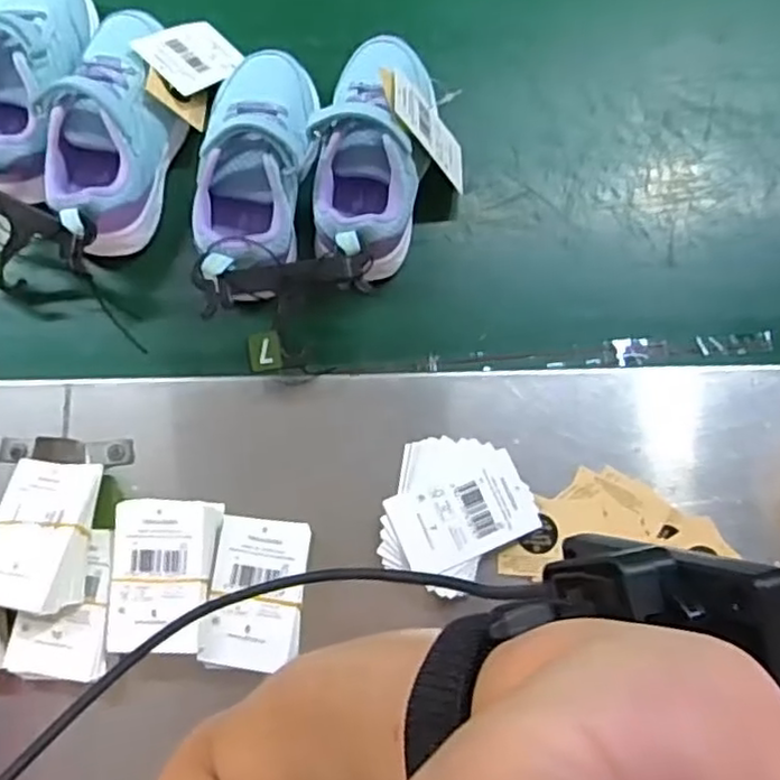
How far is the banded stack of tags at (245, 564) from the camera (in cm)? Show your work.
Edge pixels: (262, 519), (245, 670)
Physical size parallel to the image plane ≈ 8.7 cm
Apparent size = √((262 − 245)² + (670 − 519)²) = 152 px
Focal length ≈ 740 px
Distance = focal length × physical size ÷ apparent size = 740 × 8.7 ÷ 152 = 42.4 cm
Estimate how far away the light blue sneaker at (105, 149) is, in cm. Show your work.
Edge pixels: (113, 12), (118, 256)
Physical size parallel to the image plane ≈ 16.1 cm
Apparent size = √((118 − 113)² + (256 − 12)²) = 244 px
Distance = focal length × physical size ÷ apparent size = 740 × 16.1 ÷ 244 = 48.8 cm
